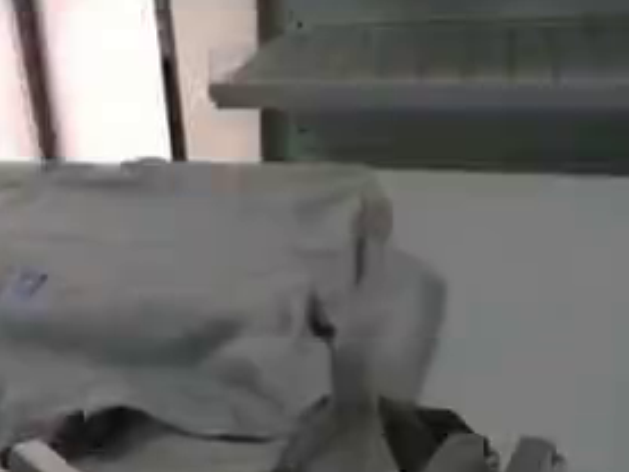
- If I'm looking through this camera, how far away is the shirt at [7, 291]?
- Approx. 15.2 inches
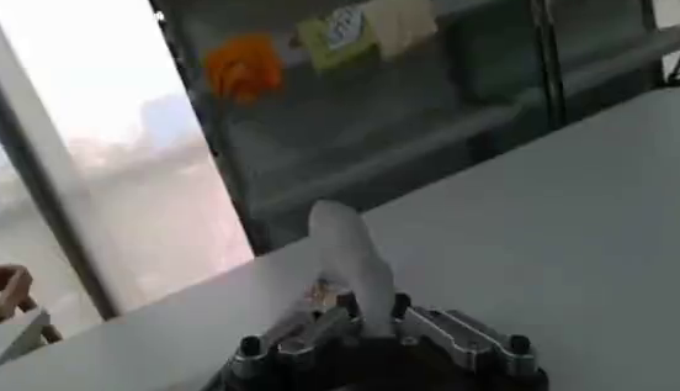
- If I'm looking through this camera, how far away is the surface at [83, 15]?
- Approx. 55.7 inches
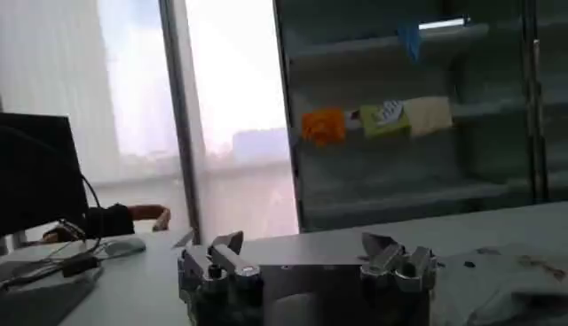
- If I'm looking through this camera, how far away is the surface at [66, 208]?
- Approx. 35.2 inches
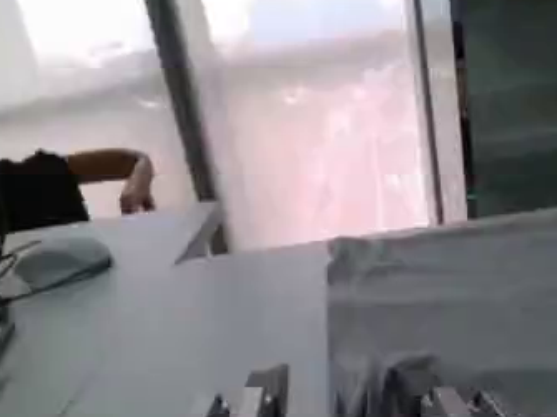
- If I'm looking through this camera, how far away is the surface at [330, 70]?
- Approx. 61.0 inches
